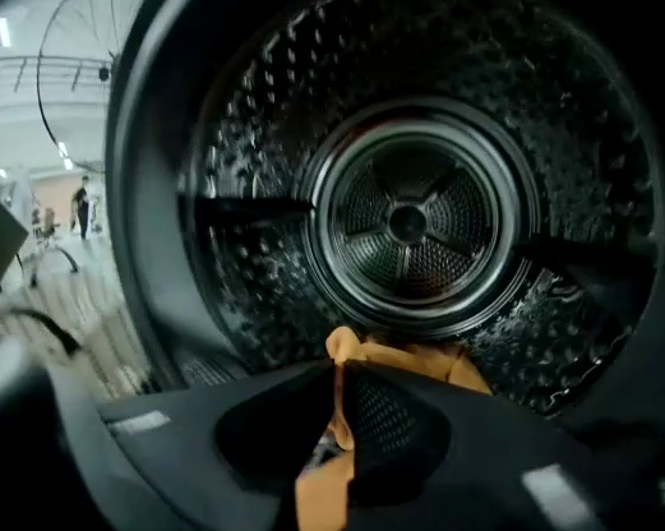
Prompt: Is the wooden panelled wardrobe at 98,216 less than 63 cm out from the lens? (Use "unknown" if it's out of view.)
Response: unknown

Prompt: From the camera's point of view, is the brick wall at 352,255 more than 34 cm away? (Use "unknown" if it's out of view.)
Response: unknown

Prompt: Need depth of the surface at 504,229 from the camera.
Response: It's about 32.2 cm away.

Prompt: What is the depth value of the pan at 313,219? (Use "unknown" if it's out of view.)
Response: unknown

